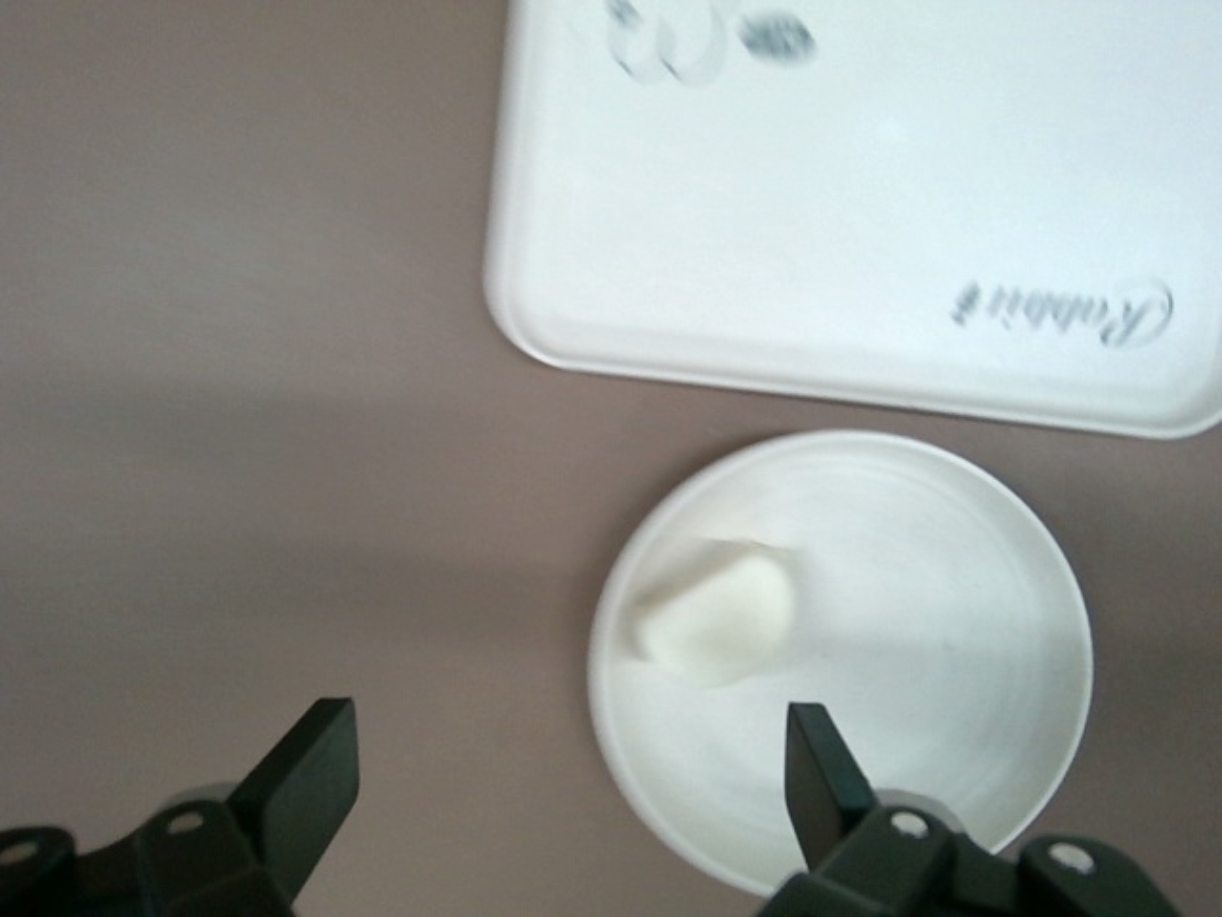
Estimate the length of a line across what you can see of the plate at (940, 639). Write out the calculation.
True span ≈ 20.4 cm
Edges: (591, 699), (1085, 608)
Apparent span = √((1085 - 591)² + (699 - 608)²) = 502 px
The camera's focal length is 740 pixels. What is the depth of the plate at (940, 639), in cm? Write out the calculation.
Depth = focal length × true span / apparent span = 740 × 20.4 / 502 = 30.1 cm
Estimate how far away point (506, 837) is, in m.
0.337
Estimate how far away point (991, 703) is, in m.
0.314
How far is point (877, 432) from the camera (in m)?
0.309
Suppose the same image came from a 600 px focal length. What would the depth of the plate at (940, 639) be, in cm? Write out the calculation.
Depth = focal length × true span / apparent span = 600 × 20.4 / 502 = 24.4 cm
